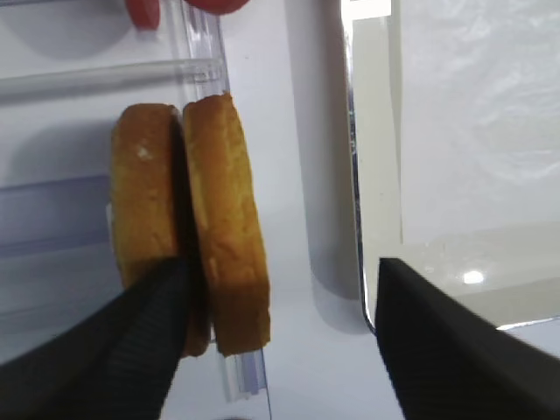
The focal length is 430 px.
[request] Is pixel <162, 250> at less than 160 millimeters from the camera?
[reply] yep
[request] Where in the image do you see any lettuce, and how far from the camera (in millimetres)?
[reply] I can't find the lettuce in this picture.
[request] Which is nearer in depth, pixel <510, 160> or the bun halves at <226, 227>?
[reply] In this photo, of pixel <510, 160> and the bun halves at <226, 227>, the one closer to the camera is the bun halves at <226, 227>.
